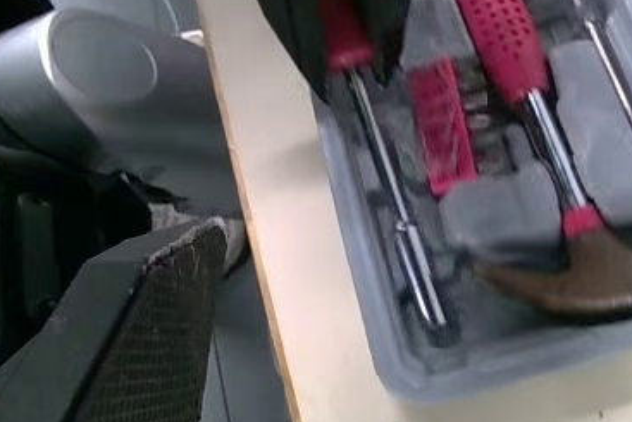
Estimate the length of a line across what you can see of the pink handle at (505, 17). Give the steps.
Physical span ≈ 2.1 cm
Endpoints: (470, 32), (526, 9)
Span in the image = √((526 − 470)² + (32 − 9)²) = 61 px
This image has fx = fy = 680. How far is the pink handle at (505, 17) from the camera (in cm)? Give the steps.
Depth = focal length × physical span ÷ span in the image = 680 × 2.1 ÷ 61 = 23.4 cm
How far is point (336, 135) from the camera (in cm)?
23.3
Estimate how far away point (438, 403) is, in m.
0.19
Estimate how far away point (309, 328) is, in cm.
22.3
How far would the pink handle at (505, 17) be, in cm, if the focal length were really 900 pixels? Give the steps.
Depth = focal length × physical span ÷ span in the image = 900 × 2.1 ÷ 61 = 31.0 cm
